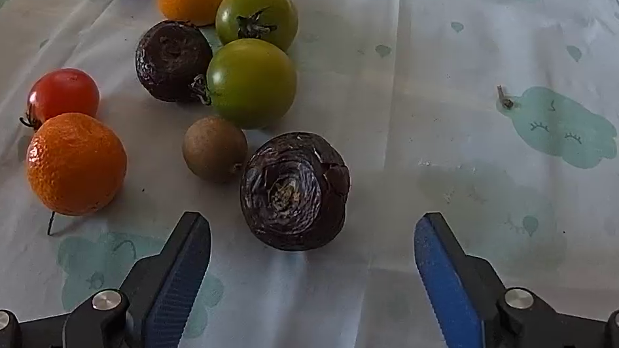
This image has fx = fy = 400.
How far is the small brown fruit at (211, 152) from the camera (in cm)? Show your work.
True size ≈ 2.3 cm
Endpoints: (196, 176), (231, 123)
Size in the image = √((231 − 196)² + (176 − 123)²) = 64 px
Depth = focal length × true size / size in the image = 400 × 2.3 / 64 = 14.4 cm
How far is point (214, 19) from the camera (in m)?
0.190
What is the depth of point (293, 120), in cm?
16.6
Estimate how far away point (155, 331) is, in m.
0.069
